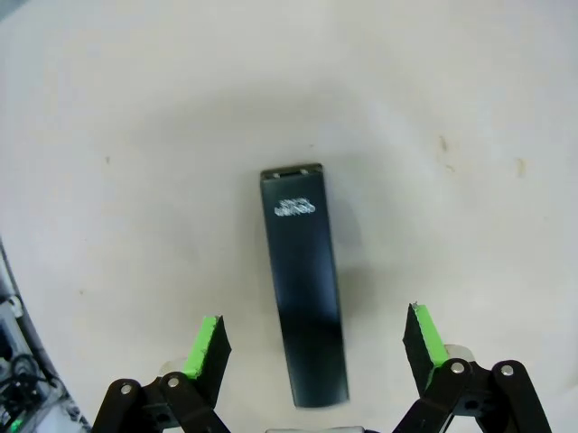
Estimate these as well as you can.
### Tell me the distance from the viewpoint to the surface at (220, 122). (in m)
Around 0.168 m.

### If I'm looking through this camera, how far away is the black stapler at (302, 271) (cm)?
Around 13.7 cm.

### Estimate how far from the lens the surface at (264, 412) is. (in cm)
Around 21.0 cm.

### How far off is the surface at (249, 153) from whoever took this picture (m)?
Around 0.171 m.

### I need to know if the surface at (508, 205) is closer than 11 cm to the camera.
No.

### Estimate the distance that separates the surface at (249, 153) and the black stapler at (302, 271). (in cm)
Around 7.2 cm.

